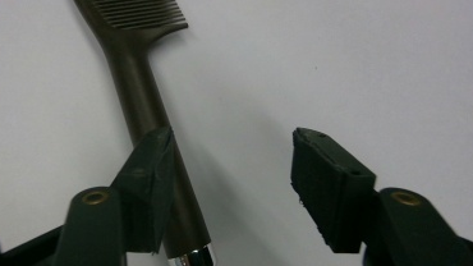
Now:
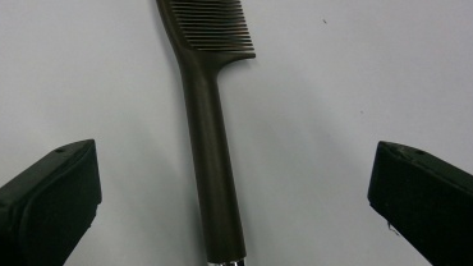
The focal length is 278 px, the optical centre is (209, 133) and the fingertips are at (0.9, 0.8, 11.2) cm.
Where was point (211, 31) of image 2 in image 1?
[133, 8]
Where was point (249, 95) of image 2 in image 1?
[189, 67]
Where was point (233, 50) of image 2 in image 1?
[161, 24]
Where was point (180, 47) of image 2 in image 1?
[100, 30]
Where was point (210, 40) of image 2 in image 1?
[133, 17]
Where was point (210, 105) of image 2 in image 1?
[141, 82]
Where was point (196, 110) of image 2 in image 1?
[127, 91]
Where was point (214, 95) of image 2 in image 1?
[144, 72]
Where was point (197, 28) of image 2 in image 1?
[117, 8]
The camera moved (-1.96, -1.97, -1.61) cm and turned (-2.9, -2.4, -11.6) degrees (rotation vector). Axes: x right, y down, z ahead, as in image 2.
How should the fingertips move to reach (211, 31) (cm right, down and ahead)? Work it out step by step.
Same point in image 1: (133, 8)
Lens distortion: small
With the camera's turn undone = (133, 8) rotated by (2.9, 2.4, 11.6) degrees = (172, -20)
Shift in y = -20 - 31 = -51 px
Pixels from centre = -20 - 133 = -153 px
Depth = (focal length · move down - pixels from centre · move ahead) / shift = (278 · (-1.97) - (-153) · (-1.61)) / (-51) = (-547.66 - 246.33) / (-51) = -793.99 / (-51) = 15.6 cm
Right of the camera = (x - centre x) · depth / focal length = (211 - 209) · 15.6 / 278 = 0.1 cm
Down from the camera = (y - centre y) · depth / focal length = (31 - 133) · 15.6 / 278 = -5.7 cm
Offset = (right, down, depth) - fingertips = (0.1, -5.7, 15.6) - (0.9, 0.8, 11.2) = (-0.8, -6.5, 4.4) cm
Between the fingers? no
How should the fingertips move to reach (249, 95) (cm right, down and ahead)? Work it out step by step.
Same point in image 1: (189, 67)
Lens distortion: small
With the camera's turn undone = (189, 67) rotated by (2.9, 2.4, 11.6) degrees = (216, 51)
Shift in y = 51 - 95 = -44 px
Pixels from centre = 51 - 133 = -82 px
Depth = (focal length · move down - pixels from centre · move ahead) / shift = (278 · (-1.97) - (-82) · (-1.61)) / (-44) = (-547.66 - 132.02) / (-44) = -679.68 / (-44) = 15.4 cm
Right of the camera = (x - centre x) · depth / focal length = (249 - 209) · 15.4 / 278 = 2.2 cm
Down from the camera = (y - centre y) · depth / focal length = (95 - 133) · 15.4 / 278 = -2.1 cm
Offset = (right, down, depth) - fingertips = (2.2, -2.1, 15.4) - (0.9, 0.8, 11.2) = (1.3, -2.9, 4.2) cm
Between the fingers? no
